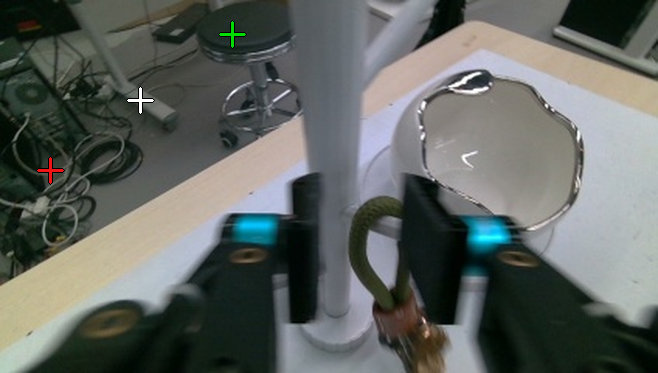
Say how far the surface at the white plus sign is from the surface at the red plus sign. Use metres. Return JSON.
{"estimate_m": 0.43}
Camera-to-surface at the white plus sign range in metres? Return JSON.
{"estimate_m": 1.44}
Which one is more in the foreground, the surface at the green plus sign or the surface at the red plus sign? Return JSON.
{"estimate": "surface at the green plus sign"}
